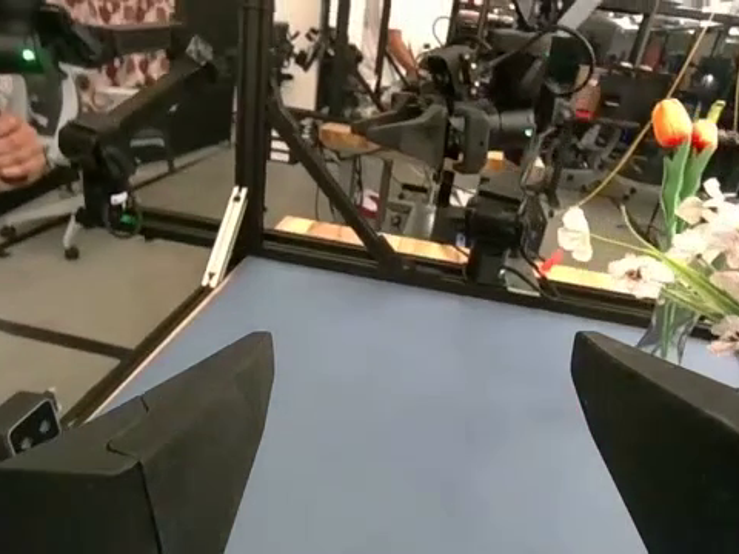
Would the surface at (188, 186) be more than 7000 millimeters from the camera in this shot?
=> Nope.
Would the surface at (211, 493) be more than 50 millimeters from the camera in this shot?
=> Yep.
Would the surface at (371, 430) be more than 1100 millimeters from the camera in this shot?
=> Nope.
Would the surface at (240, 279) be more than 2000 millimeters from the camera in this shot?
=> Nope.
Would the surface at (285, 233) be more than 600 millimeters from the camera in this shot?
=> Yep.
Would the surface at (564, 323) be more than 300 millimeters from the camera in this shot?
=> Yep.
